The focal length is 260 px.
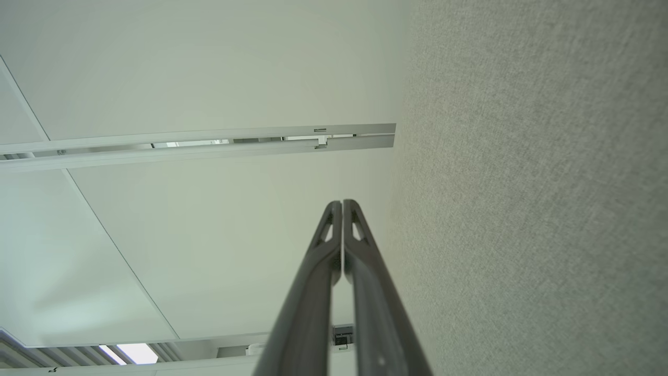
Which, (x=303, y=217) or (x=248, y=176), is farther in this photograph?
(x=303, y=217)

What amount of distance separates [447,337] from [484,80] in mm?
237

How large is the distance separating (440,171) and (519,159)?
0.313 ft

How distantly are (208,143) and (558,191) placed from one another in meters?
0.79

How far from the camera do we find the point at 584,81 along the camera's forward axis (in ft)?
0.38

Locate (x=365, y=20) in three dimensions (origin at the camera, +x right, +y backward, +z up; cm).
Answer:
(7.1, -60.2, 39.3)

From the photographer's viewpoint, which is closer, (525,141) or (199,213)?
(525,141)

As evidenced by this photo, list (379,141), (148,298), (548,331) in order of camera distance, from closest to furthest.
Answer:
1. (548,331)
2. (379,141)
3. (148,298)

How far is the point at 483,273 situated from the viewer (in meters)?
0.20

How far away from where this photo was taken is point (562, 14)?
123 millimetres

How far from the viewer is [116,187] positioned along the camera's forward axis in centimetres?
80.0

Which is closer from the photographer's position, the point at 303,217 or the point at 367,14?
the point at 367,14

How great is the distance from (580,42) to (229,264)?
111.0cm

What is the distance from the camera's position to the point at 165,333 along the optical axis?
1.25 metres

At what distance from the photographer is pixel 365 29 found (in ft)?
2.01

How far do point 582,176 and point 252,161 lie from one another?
76.5cm

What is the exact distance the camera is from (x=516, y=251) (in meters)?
0.16

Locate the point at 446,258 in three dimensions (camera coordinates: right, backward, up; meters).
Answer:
(0.107, -0.246, -0.069)

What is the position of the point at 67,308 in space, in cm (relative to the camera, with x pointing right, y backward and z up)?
(-118.8, -106.7, -54.2)

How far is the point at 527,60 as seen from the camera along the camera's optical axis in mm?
146

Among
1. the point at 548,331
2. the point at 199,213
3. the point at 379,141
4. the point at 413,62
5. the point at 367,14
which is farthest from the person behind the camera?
the point at 199,213

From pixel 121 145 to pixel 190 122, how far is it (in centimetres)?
22.6

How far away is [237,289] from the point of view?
1096 mm
